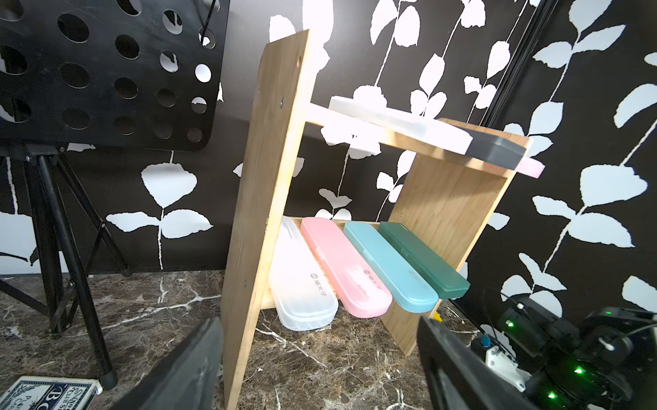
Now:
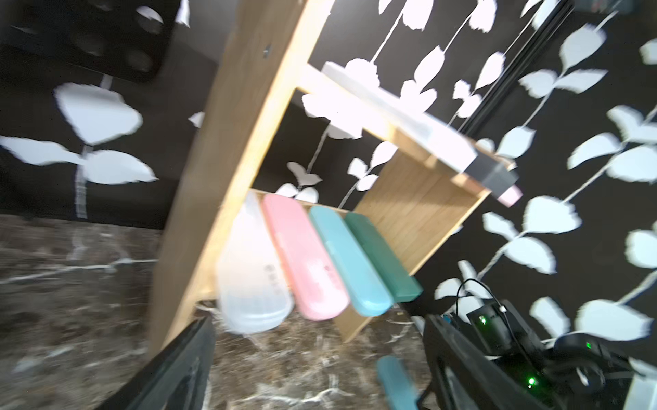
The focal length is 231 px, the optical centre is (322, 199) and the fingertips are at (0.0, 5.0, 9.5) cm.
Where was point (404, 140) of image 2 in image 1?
[405, 140]
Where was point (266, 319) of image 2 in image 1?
[316, 316]
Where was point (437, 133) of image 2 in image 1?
[431, 126]
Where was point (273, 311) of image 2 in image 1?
[322, 309]
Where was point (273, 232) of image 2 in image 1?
[314, 248]
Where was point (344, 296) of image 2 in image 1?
[387, 294]
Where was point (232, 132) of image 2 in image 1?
[267, 167]
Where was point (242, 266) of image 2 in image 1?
[290, 276]
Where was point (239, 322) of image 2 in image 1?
[293, 318]
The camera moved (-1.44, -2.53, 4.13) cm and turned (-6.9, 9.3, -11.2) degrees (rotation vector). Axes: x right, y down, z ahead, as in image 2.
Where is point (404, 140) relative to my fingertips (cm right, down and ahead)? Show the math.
Same point in image 1: (405, 140)
Lens distortion: small
Without the rotation = (405, 140) rotated by (6.9, -9.3, 11.2) degrees = (379, 127)
Parallax in x = 379 - 404 = -25 px
Pixels from centre = 379 - 322 = 57 px
Depth = (focal length * move right - pixels from centre * move ahead) / parallax = (231 * (-1.44) - 57 * 4.13) / (-25) = (-332.64 - 235.41) / (-25) = -568.05 / (-25) = 22.7 cm
Right of the camera ≈ 8.1 cm
Down from the camera ≈ -5.4 cm
From the fingertips = (right, down, depth) - fingertips = (8.1, -5.4, 22.7) - (0.0, 5.0, 9.5) = (8.1, -10.4, 13.2) cm
Would closing now pinch that exact spot? no
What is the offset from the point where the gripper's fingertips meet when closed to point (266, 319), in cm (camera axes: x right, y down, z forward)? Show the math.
Same point in image 1: (316, 316)
Lens distortion: small
Without the rotation = (316, 316) rotated by (6.9, -9.3, 11.2) degrees = (260, 279)
Parallax in y = 279 - 319 = -40 px
Pixels from centre = 279 - 199 = 80 px
Depth = (focal length * move down - pixels from centre * move ahead) / parallax = (231 * (-2.53) - 80 * 4.13) / (-40) = (-584.43 - 330.4) / (-40) = -914.83 / (-40) = 22.9 cm
Right of the camera ≈ -5.6 cm
Down from the camera ≈ 11.2 cm
From the fingertips = (right, down, depth) - fingertips = (-5.6, 11.2, 22.9) - (0.0, 5.0, 9.5) = (-5.6, 6.2, 13.4) cm
Would closing now pinch that exact spot? no
